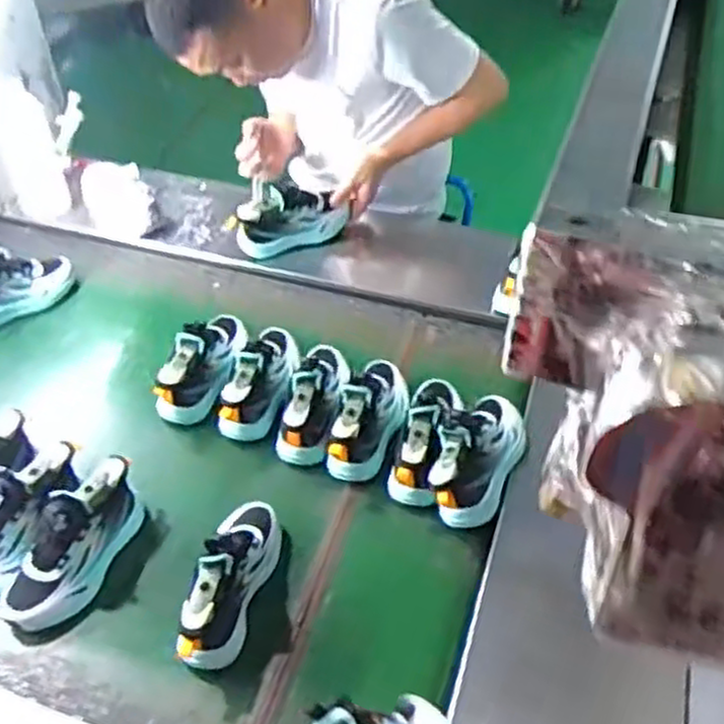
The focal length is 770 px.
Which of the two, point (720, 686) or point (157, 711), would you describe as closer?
point (720, 686)

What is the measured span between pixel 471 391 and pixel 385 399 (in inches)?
6.40

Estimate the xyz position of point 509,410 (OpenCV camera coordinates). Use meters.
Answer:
(0.211, 0.069, 1.102)

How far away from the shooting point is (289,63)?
4.285ft

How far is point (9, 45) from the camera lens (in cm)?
133.2

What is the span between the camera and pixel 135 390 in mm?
1243

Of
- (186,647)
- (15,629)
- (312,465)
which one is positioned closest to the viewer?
(186,647)

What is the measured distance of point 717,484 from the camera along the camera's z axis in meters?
0.34

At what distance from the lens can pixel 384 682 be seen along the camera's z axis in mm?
872

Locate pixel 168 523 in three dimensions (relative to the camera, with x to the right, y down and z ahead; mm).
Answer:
(-254, 213, 1014)

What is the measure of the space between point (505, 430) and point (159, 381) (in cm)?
48.9

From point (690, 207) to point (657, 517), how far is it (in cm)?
19.4

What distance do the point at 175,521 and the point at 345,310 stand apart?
1.596 feet

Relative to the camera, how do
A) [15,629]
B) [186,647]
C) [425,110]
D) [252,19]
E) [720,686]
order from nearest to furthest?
[720,686], [186,647], [15,629], [252,19], [425,110]

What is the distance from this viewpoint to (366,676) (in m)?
0.88

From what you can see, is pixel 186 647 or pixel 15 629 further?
pixel 15 629

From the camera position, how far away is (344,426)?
102.6 cm

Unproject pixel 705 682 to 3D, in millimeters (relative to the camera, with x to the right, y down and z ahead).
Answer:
(352, 329, 790)

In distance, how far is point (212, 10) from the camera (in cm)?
115.8

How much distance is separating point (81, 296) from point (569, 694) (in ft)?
3.30

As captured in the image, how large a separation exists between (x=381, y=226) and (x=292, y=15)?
16.26 inches

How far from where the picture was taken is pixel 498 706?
2.783 ft

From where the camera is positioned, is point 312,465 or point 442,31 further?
point 442,31
